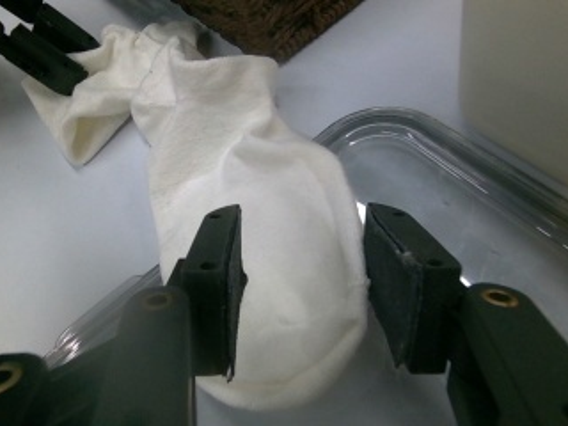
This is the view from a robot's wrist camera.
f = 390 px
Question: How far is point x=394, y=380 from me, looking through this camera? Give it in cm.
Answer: 11.5cm

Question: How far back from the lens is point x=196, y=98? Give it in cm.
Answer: 15.9cm

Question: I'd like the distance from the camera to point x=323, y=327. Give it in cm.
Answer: 10.3cm

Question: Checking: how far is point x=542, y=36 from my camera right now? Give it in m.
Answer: 0.093m

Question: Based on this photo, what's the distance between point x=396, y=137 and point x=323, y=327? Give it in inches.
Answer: 3.4in

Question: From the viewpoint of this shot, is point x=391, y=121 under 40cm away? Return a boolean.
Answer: true

